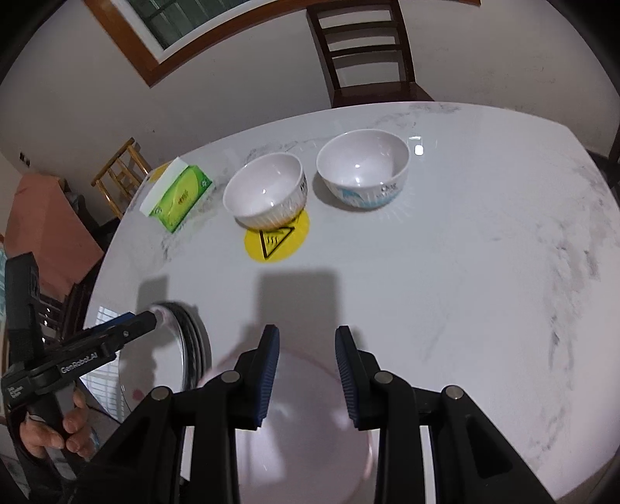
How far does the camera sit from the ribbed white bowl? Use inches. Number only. 13.9
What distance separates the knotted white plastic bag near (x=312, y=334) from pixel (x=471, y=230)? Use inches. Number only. Can't see any knotted white plastic bag.
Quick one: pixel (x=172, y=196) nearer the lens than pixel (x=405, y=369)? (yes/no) No.
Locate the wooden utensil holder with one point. Can't see any wooden utensil holder.
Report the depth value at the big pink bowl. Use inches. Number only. 7.2
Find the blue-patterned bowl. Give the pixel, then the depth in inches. (x=364, y=172), 12.5 inches
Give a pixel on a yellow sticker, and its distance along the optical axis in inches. (x=277, y=240), 12.5 inches
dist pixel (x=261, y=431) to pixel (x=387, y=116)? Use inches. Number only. 21.0
